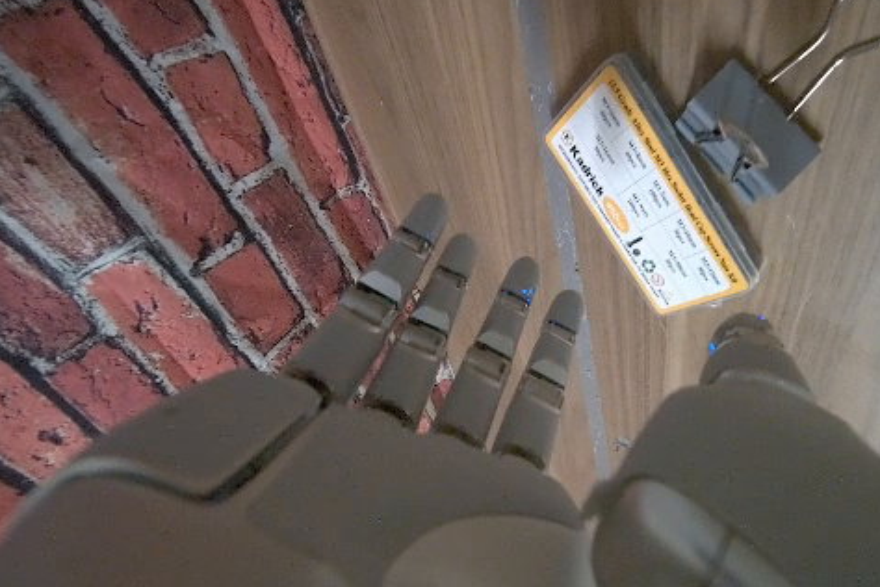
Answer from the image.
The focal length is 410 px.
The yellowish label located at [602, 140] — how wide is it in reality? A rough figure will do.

2 inches

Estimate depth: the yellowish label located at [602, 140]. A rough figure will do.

9 inches

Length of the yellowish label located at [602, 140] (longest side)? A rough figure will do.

5 inches

